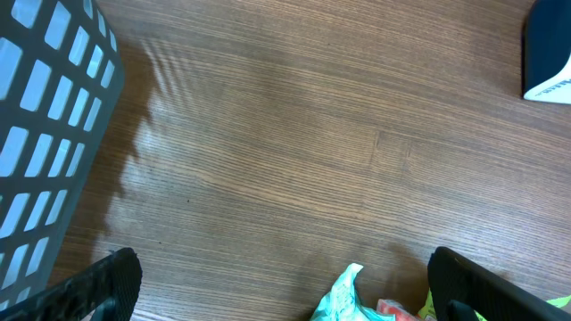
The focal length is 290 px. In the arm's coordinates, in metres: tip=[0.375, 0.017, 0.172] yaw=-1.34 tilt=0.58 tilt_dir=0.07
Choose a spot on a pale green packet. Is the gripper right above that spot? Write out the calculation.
Pale green packet: at (340, 307)
Spot straight below the gripper: (264, 219)
Error right in the image ≈ 0.066 m
Error up in the image ≈ -0.074 m
Image right, in the arm's axes = (cos(yaw), sin(yaw)) = (cos(-1.34), sin(-1.34)) = (0.229, -0.973)
Image up, in the arm's axes = (-sin(yaw), cos(yaw)) = (0.973, 0.229)
Move = error right × image right + error up × image up = 0.066 × (0.229, -0.973) + (-0.074) × (0.973, 0.229) = (-0.057, -0.081) m
New position = tip + move = (0.375, 0.017) + (-0.057, -0.081) = (0.318, -0.064) m
Length of the move = √((-0.057)² + (-0.081)²) = 0.099 m
Lined up (within 0.02 m)? 0.099 ≥ 0.02, so no
